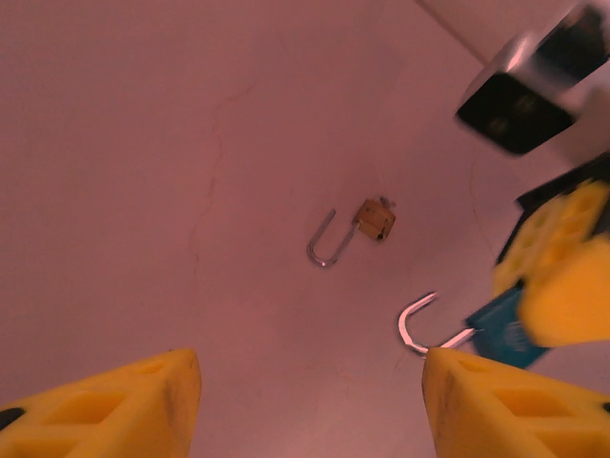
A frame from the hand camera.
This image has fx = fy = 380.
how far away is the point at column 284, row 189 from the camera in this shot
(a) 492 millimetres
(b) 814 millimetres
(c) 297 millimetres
c
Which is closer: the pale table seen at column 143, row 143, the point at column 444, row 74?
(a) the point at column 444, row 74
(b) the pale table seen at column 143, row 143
b
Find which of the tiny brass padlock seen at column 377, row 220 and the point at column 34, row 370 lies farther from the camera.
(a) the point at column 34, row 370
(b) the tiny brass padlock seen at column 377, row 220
b
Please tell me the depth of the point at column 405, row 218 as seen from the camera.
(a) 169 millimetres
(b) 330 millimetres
b
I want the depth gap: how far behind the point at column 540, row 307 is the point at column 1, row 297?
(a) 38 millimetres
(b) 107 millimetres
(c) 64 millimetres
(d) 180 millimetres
c
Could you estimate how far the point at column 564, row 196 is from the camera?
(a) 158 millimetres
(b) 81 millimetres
a
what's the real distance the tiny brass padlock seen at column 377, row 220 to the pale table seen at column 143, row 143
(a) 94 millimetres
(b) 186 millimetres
b
